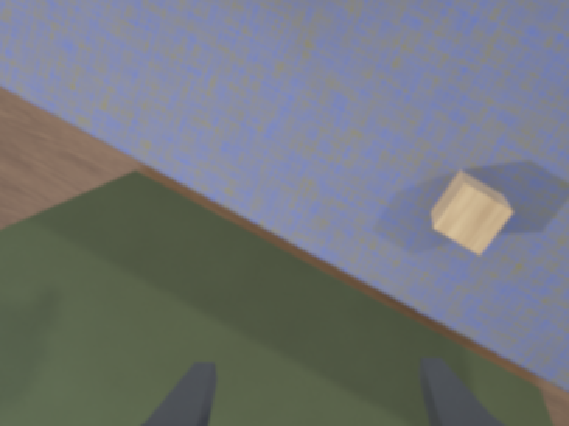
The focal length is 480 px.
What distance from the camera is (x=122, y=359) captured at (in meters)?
0.566

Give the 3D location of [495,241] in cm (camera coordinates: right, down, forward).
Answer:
(11.2, 1.5, 24.8)

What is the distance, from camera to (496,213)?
0.714 ft

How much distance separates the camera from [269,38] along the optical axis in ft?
0.801

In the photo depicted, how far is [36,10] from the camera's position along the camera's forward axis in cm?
27.0

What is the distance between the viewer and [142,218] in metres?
0.840

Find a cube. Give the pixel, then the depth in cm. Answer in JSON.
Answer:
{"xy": [470, 212], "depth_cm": 22.0}

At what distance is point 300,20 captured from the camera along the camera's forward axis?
0.238m

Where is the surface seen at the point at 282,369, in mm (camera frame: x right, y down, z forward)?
(-3, 215, 661)

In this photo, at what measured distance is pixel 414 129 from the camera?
0.240 meters

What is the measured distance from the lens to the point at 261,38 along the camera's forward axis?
24.5 centimetres
